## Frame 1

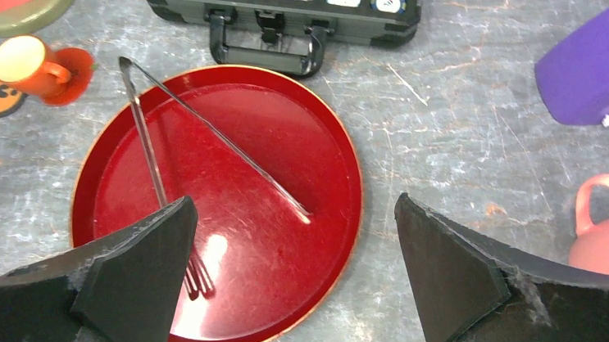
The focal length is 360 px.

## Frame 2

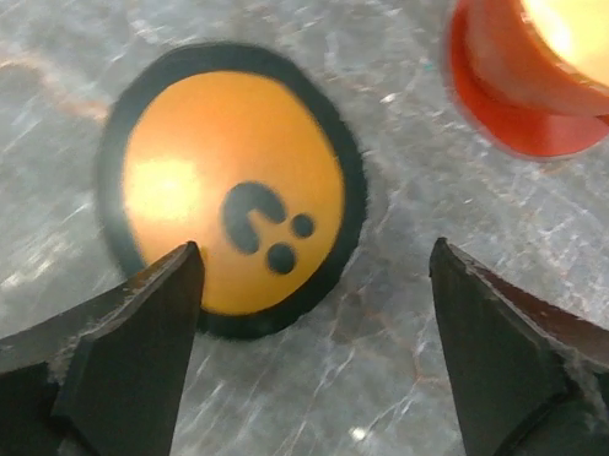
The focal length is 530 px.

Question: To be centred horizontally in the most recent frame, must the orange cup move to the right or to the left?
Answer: left

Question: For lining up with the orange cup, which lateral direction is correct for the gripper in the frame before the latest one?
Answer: left

